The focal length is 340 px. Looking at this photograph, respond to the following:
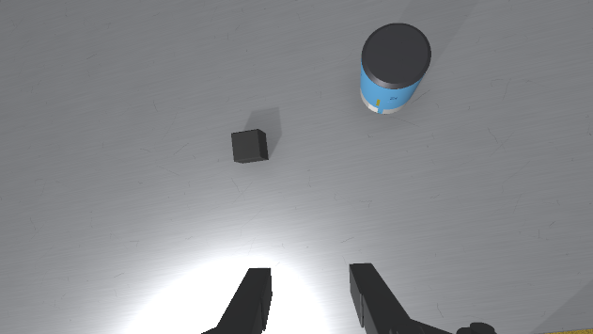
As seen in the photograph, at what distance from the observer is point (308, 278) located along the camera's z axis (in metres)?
0.449

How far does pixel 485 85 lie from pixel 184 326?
514 mm

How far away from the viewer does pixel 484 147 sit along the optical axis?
421mm

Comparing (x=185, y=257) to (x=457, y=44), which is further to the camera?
(x=185, y=257)

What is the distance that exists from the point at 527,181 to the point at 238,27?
0.431 meters

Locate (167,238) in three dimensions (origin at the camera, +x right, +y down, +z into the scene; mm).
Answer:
(-186, 103, 488)

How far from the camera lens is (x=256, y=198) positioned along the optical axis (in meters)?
0.468

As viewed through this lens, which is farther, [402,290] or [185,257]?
[185,257]

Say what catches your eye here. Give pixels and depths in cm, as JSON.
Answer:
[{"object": "block", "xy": [249, 146], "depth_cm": 43.5}, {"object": "can", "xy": [393, 66], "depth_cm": 32.6}]

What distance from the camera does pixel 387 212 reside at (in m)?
0.436

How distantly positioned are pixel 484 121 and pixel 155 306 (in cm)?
51.0

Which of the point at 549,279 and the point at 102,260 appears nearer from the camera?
the point at 549,279

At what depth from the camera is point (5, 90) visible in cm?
55.4

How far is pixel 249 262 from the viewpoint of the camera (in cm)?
46.4

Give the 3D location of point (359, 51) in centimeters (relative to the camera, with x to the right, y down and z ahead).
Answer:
(8.5, -15.6, 45.5)

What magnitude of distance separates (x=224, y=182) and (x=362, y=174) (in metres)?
0.192

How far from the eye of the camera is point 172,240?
0.486m

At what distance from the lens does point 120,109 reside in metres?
0.514
